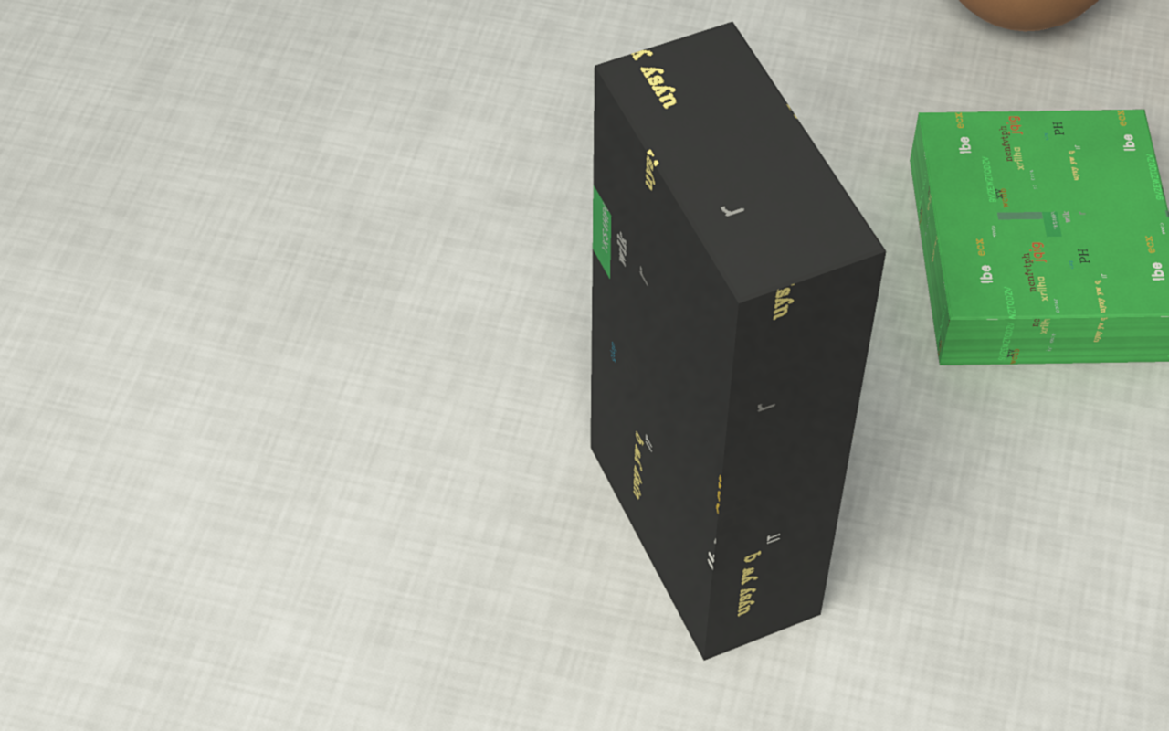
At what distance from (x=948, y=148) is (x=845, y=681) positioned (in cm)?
19.4

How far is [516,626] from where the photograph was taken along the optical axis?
66.6 cm

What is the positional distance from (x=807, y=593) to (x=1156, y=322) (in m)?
0.15

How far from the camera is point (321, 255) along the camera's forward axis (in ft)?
2.46

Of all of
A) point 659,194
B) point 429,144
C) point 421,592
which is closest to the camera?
point 659,194

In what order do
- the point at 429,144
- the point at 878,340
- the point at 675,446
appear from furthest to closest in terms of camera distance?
the point at 429,144, the point at 878,340, the point at 675,446

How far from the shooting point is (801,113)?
78.8 centimetres

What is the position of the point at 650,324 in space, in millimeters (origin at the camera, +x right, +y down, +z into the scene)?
(18, -11, 593)

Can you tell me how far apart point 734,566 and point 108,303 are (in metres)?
0.24

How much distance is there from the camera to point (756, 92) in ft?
1.82

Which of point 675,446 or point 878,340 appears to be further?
point 878,340

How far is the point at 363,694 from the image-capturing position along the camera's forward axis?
652 mm

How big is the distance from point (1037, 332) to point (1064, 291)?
0.01 metres

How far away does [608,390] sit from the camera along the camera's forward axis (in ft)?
2.16

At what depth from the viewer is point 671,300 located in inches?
22.33

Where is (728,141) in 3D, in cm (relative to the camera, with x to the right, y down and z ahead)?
(3.5, -5.5, 54.7)

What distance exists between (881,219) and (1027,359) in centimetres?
7.5

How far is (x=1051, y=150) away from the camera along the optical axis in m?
0.74

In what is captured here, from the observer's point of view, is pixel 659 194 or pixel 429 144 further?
pixel 429 144

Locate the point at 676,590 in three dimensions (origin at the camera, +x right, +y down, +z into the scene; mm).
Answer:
(27, 67, 661)

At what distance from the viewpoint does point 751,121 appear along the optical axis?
0.55 metres

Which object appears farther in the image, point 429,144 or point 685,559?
point 429,144

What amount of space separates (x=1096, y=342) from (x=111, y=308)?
323 millimetres
